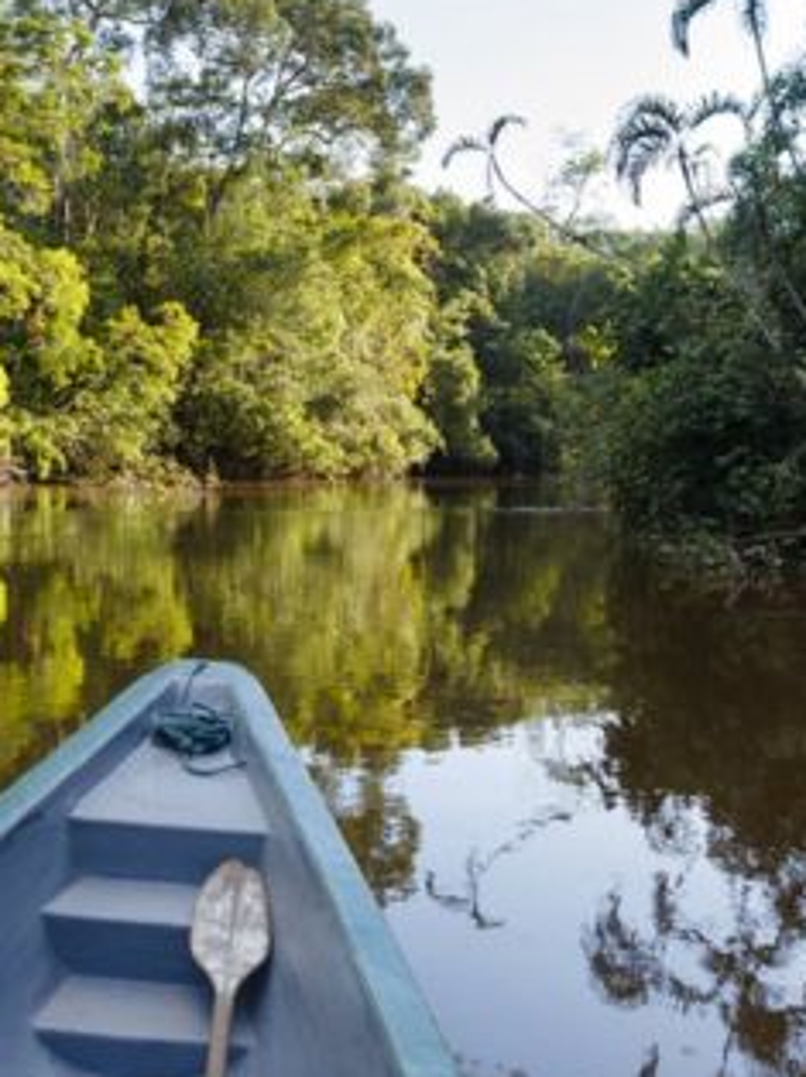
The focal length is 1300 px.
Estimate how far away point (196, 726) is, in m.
3.301
